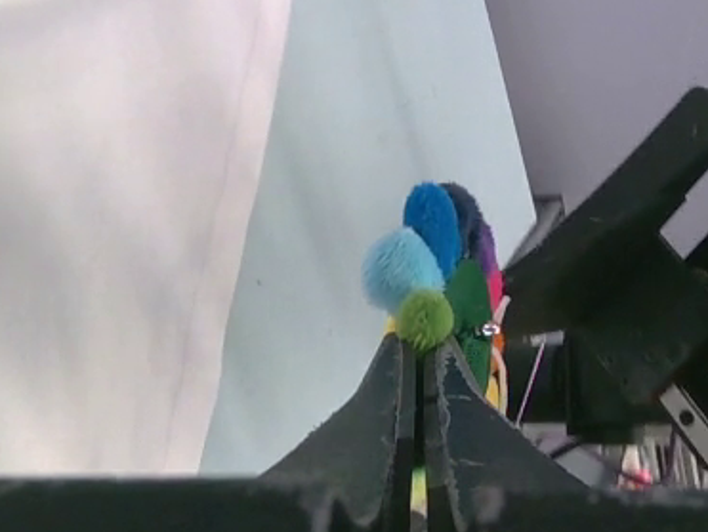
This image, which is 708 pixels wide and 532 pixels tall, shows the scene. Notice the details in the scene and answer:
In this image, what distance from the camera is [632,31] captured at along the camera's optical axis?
0.71m

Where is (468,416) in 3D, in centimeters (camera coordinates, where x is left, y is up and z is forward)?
(-1.6, -2.0, 10.0)

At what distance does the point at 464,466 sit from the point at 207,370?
26.9cm

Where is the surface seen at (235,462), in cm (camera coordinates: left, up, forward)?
(5.4, -9.1, 35.1)

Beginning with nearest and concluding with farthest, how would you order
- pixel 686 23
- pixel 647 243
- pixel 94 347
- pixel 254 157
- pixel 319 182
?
pixel 647 243 < pixel 94 347 < pixel 254 157 < pixel 319 182 < pixel 686 23

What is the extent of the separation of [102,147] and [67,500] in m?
0.28

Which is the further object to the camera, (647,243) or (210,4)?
(210,4)

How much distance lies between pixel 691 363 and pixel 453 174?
36.4cm

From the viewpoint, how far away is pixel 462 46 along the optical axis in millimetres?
638

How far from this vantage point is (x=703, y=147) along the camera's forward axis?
224mm

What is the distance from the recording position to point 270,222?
387mm

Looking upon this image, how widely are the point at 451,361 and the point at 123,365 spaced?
20.5cm

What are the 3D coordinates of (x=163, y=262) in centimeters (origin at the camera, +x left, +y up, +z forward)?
(8.0, 0.2, 32.4)

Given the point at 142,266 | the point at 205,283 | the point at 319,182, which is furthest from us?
the point at 319,182

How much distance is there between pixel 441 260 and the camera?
0.16 m

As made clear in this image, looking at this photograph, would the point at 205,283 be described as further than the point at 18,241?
Yes

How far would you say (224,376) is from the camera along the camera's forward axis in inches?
13.78

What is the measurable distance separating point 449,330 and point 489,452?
5.9cm

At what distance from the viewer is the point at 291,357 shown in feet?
1.29

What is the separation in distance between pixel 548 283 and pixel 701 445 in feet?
0.26

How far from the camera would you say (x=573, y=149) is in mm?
793

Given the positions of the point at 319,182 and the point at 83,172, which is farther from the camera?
the point at 319,182

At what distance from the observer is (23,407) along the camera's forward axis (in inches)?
10.42
